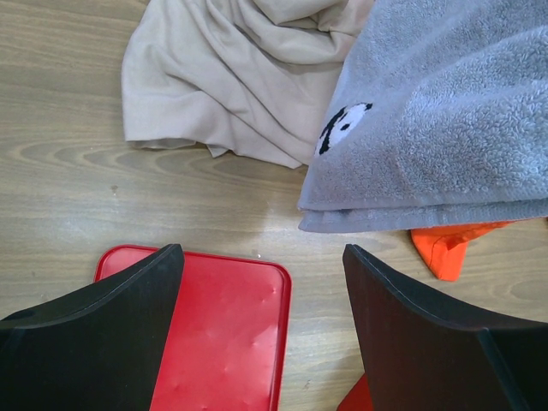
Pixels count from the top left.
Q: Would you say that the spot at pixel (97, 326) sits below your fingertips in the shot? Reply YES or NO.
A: YES.
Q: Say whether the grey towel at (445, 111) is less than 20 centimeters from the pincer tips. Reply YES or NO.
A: YES
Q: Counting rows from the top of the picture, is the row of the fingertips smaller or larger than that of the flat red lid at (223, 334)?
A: The row number is smaller for the fingertips.
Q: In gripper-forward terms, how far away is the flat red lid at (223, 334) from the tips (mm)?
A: Around 36 millimeters forward.
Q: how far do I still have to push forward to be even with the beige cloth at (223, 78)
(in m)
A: Roughly 0.230 meters ahead of the tips.
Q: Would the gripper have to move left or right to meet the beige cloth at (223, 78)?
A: Left, judging by the image.
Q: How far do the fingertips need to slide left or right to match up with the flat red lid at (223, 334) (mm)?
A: Something like 46 millimeters left.
